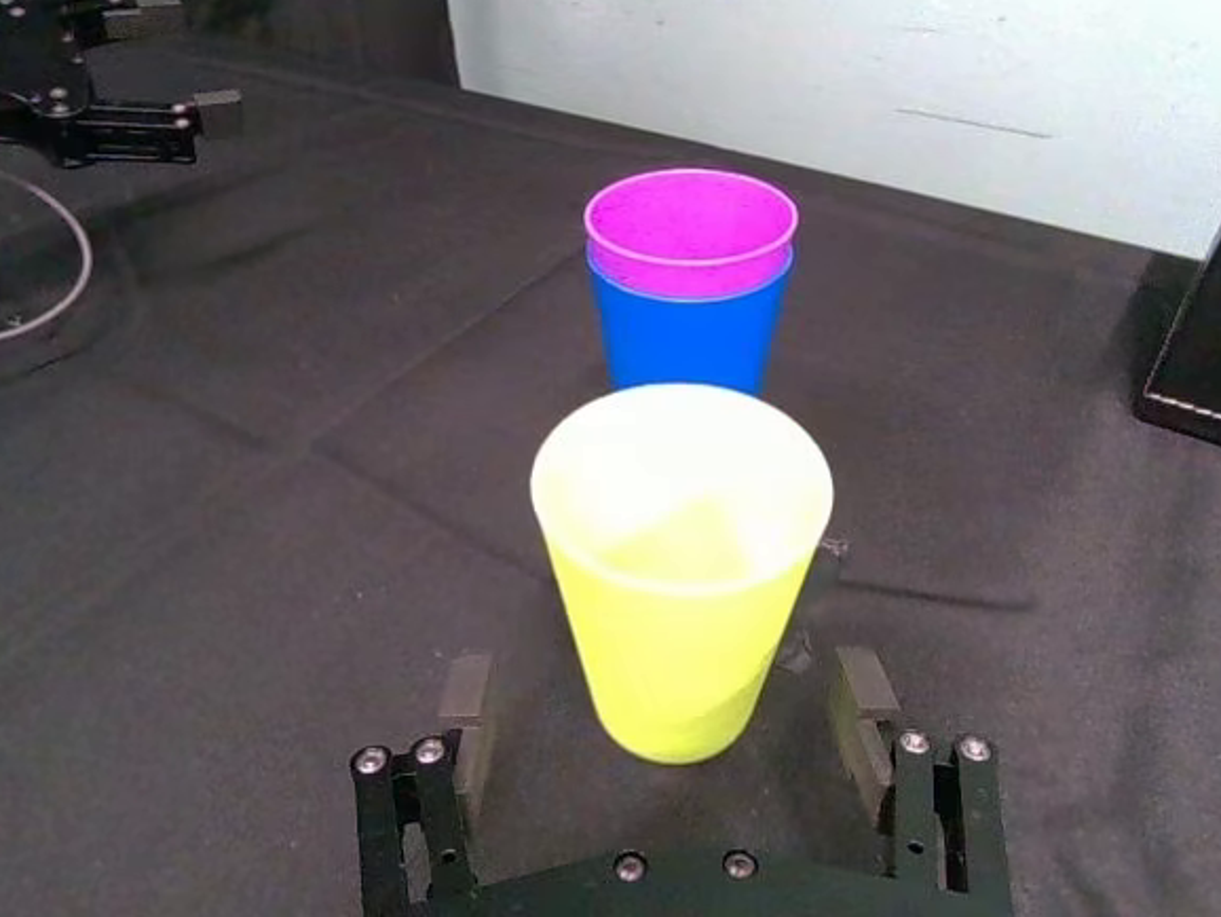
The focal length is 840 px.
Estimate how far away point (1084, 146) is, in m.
0.64
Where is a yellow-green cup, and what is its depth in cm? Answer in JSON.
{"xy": [679, 495], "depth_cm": 21.5}
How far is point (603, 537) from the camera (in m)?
0.21
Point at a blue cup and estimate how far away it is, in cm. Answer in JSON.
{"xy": [712, 341], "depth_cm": 24.3}
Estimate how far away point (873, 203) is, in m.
0.46
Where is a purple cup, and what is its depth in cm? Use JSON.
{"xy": [689, 231], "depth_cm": 28.3}
